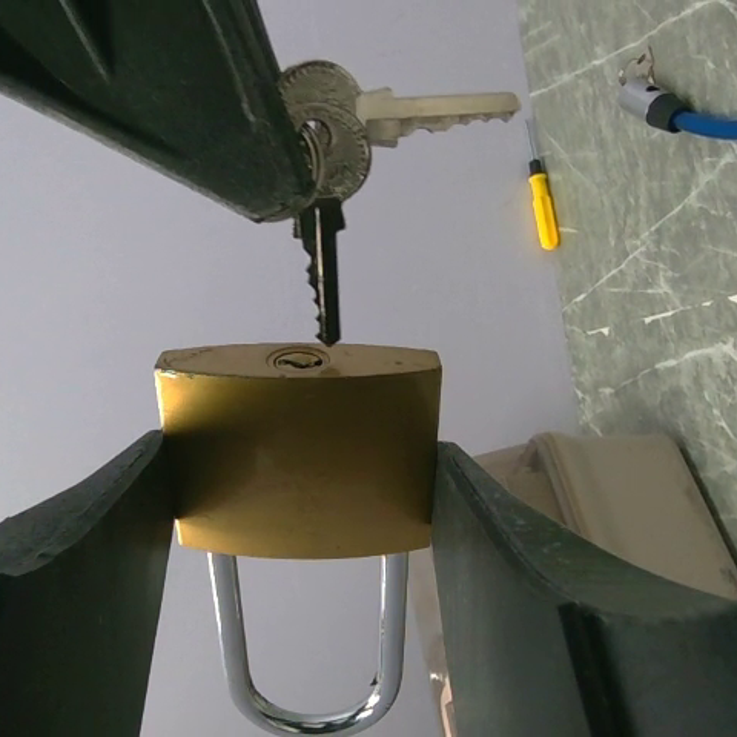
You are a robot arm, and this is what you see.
Would a 3 centimetres gap between the fingers be too small for the brass padlock? Return JSON. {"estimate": true}
To land on the key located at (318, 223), should the brass padlock move up or down on screen? Return JSON. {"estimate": "up"}
